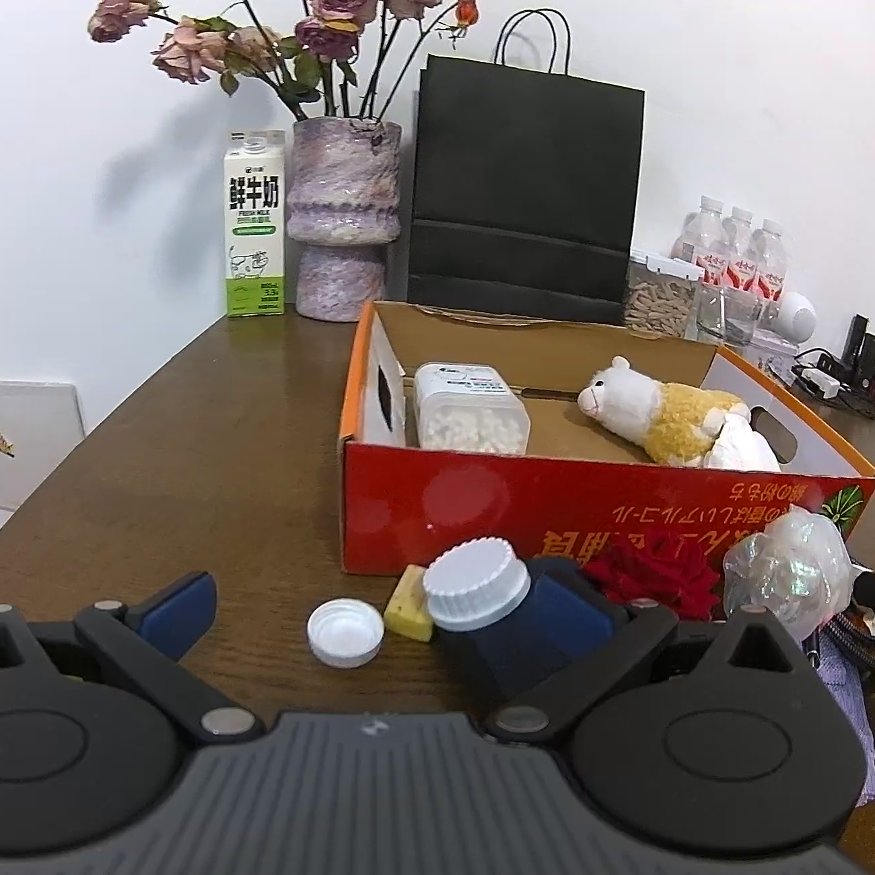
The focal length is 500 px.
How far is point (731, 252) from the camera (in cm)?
53.8
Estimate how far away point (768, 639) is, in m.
0.068
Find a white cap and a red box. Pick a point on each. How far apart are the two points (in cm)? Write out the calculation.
White cap: pixel (476, 584), depth ≈ 17.5 cm
Red box: pixel (581, 487), depth ≈ 19.6 cm
Offset across the image ≈ 5.9 cm
Depth offset = 19.6 - 17.5 = 2.1 cm
Distance = √(offset across the image² + depth offset²) = √(5.9² + 2.1²) = 6.3 cm
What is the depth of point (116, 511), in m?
0.261
